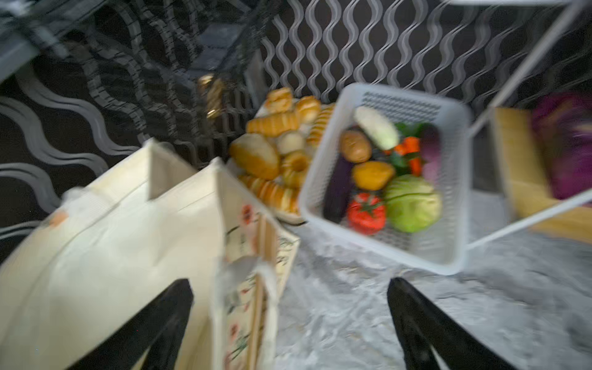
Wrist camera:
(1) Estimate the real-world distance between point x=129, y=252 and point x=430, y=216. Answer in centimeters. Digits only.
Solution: 44
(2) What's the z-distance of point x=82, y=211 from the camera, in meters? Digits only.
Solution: 0.22
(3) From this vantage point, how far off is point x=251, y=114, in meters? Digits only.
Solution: 0.64
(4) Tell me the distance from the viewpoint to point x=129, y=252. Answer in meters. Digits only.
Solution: 0.24
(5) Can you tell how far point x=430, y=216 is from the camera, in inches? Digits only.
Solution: 14
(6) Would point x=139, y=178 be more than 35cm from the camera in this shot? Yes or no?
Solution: no
